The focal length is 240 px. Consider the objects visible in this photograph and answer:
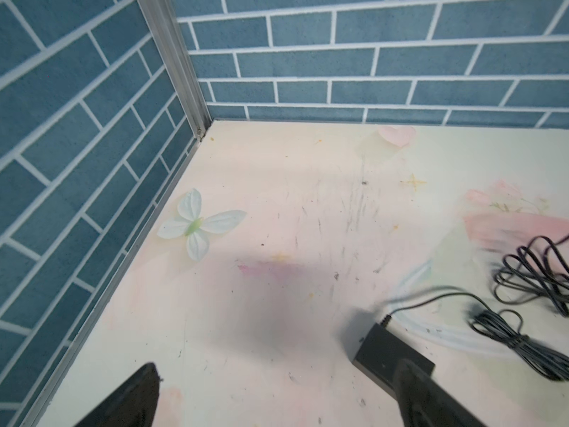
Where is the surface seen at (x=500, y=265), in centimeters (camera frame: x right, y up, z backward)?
(21.8, -5.0, -24.7)

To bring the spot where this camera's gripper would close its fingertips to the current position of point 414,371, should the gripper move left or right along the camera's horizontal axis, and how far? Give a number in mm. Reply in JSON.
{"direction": "right", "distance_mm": 49}

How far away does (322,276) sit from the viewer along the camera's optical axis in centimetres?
25.5

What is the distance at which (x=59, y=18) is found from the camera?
0.836 feet

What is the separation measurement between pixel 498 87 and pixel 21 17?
56.2cm

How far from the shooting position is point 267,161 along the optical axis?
376mm

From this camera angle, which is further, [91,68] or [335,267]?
[91,68]

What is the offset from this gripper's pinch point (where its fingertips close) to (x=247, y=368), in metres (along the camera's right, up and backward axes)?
(-0.029, -0.074, -0.119)

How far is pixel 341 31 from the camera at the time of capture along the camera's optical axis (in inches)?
14.10

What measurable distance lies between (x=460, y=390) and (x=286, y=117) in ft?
1.44

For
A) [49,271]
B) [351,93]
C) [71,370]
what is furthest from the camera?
[351,93]

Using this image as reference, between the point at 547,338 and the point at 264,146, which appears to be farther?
the point at 264,146

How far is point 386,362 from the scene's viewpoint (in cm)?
18.1

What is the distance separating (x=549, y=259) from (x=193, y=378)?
364mm

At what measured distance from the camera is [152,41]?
38.2 cm

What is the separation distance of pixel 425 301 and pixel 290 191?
197 millimetres

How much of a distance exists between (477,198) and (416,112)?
0.595 feet

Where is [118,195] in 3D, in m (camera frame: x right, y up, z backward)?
(-0.236, 0.022, -0.333)

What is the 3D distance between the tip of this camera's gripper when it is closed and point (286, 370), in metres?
0.14

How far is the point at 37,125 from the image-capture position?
0.776 ft

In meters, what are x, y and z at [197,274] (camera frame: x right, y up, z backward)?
(-0.102, -0.068, -0.270)

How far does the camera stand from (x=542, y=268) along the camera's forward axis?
22.5cm

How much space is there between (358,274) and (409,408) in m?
0.18

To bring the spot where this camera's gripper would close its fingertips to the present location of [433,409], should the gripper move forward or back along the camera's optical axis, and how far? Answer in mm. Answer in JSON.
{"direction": "back", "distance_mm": 23}

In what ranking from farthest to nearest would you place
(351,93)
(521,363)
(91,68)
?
(351,93) > (91,68) > (521,363)

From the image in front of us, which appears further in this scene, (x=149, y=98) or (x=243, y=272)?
(x=149, y=98)

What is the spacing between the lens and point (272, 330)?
226 millimetres
